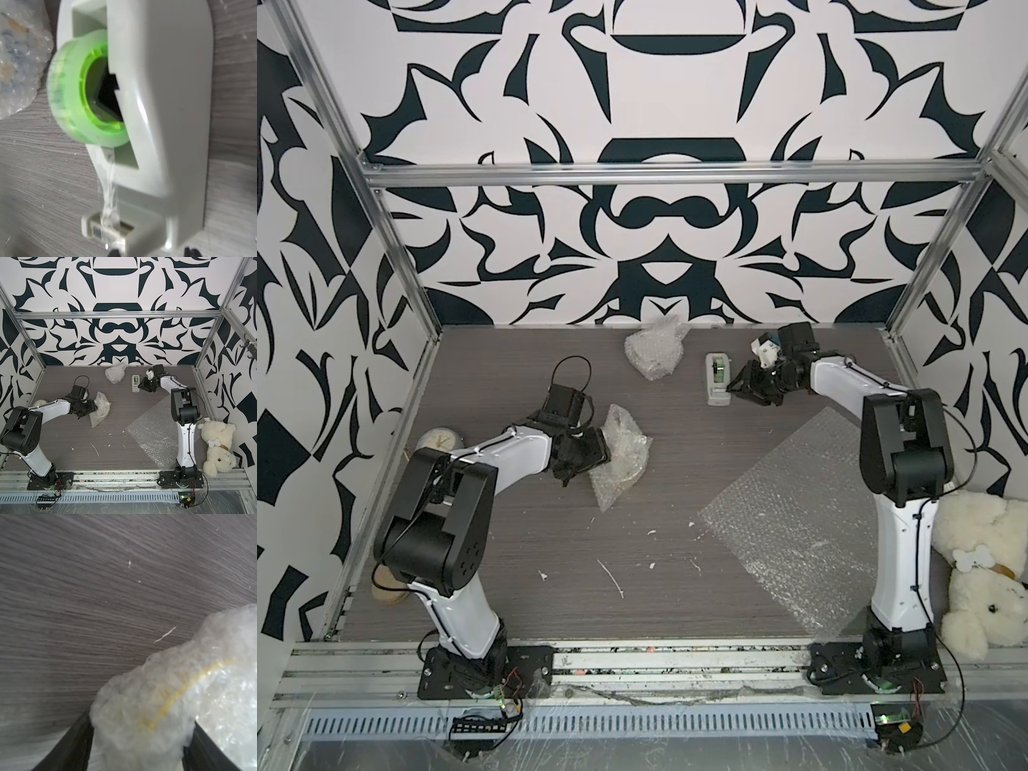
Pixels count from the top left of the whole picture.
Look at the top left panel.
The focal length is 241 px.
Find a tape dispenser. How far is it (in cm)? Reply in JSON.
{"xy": [161, 73], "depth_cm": 9.1}
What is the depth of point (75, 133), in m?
0.093
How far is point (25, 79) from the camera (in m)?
0.177
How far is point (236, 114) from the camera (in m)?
0.111
